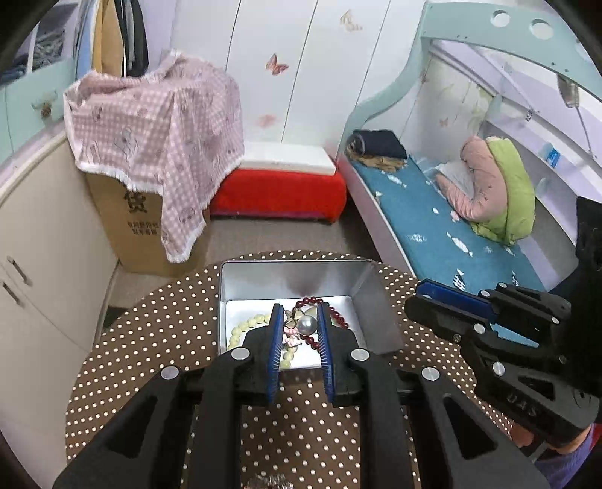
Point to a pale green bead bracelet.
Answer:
[248,324]

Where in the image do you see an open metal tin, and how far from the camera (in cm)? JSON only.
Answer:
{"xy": [294, 262], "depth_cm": 20.5}

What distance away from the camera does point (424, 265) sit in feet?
2.571

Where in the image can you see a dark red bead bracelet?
[339, 316]

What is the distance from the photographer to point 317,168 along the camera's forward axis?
122.4cm

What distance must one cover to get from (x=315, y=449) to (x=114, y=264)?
1.217 metres

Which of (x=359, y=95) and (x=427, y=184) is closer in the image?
(x=359, y=95)

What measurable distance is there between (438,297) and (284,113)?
4.677 feet

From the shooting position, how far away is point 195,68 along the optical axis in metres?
0.757

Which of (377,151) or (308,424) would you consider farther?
(377,151)

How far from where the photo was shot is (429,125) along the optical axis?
4.414 feet

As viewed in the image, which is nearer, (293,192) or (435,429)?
(435,429)

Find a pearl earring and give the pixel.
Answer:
(307,324)

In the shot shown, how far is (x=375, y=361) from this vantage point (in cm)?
7.4

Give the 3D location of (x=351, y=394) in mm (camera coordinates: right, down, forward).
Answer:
(16, 47, 66)

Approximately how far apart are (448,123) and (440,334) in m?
1.904

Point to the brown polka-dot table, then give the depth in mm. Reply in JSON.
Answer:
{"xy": [158, 339], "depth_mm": 191}

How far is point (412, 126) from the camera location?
4.447 ft

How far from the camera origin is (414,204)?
1078mm

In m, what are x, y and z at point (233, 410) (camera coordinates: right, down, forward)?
(-0.020, 0.045, 0.053)

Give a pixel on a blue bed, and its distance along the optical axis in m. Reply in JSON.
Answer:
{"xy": [433, 230], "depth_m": 0.960}

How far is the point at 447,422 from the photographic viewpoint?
0.135ft

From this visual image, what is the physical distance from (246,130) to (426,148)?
133.3cm
